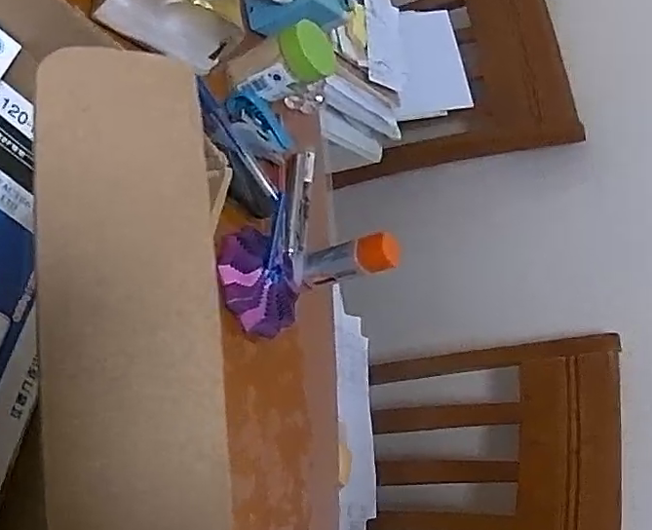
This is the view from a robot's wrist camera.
Estimate how far point (166,311) lies from point (10,506) in the physical scene.
a. 19.1 cm
b. 41.0 cm
a
Which is further into the scene, point (326,415) or point (166,311)?
a. point (166,311)
b. point (326,415)
b
Figure out whether point (436,201) or point (303,316) is nearer the camera.
a. point (436,201)
b. point (303,316)
b
I'm trying to figure out if point (10,506) or point (532,412) is closer to the camera. Which?
a. point (10,506)
b. point (532,412)
a
Estimate the camera's range to point (512,210).
a. 181.3 cm
b. 45.9 cm
c. 72.5 cm
d. 114.7 cm
d
Could you work out the distance between point (532,412) and point (303,316)?
a. 15.9 cm
b. 54.2 cm
c. 29.4 cm
b
